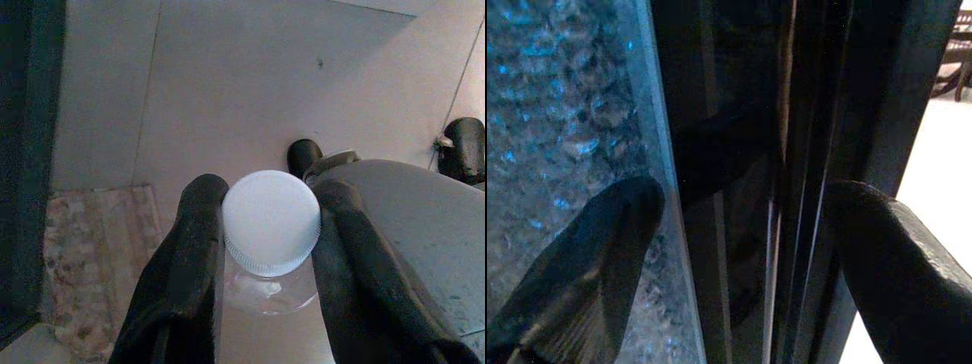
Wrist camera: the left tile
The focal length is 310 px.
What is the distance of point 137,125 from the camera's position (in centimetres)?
63.8

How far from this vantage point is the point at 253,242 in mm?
84

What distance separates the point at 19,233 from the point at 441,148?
89.2 centimetres

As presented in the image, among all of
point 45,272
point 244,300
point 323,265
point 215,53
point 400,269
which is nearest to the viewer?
point 400,269

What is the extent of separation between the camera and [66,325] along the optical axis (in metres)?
0.71

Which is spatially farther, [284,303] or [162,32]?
[162,32]

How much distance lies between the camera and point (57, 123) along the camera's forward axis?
0.65 m

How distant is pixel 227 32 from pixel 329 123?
0.26 meters

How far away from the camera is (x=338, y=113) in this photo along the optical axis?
23.35 inches

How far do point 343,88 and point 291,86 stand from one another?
0.10m

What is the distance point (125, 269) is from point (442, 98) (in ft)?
2.44

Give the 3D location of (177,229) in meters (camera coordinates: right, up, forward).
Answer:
(-0.017, -0.012, 0.074)

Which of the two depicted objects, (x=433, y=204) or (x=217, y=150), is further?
(x=217, y=150)

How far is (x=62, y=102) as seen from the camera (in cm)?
64.1

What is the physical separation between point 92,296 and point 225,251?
2.497 feet

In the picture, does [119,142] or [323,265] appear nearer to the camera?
[323,265]

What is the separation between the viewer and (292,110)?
1.971 ft

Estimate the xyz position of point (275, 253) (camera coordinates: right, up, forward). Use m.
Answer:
(0.008, -0.020, 0.084)

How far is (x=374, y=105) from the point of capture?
1.920 feet

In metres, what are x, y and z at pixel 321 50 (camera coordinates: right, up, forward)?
(0.141, 0.243, 0.576)

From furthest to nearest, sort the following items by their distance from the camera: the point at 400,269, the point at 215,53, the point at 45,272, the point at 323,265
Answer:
the point at 45,272 > the point at 215,53 > the point at 323,265 > the point at 400,269

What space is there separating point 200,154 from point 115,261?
31.8cm

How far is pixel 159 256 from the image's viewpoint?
2.58 inches
